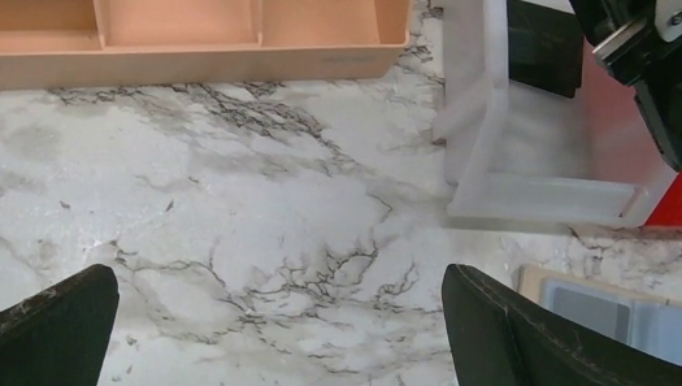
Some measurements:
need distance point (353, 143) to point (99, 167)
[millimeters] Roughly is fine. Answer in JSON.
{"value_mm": 146}
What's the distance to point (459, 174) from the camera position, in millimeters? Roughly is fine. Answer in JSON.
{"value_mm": 325}
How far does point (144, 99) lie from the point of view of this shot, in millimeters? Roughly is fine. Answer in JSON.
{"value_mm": 317}
